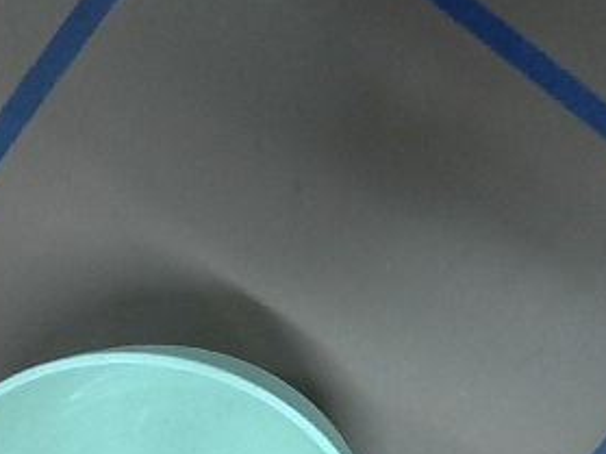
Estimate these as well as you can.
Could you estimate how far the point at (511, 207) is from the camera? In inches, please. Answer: Approximately 13.3 inches.
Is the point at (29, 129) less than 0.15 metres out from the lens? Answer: No
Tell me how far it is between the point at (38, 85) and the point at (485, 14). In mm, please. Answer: ~150 millimetres
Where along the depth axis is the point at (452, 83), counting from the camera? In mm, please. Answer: Roughly 334 millimetres.
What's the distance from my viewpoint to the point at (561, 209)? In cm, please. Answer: About 33.5 centimetres from the camera.
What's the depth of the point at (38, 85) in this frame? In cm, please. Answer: Its depth is about 35.3 centimetres.
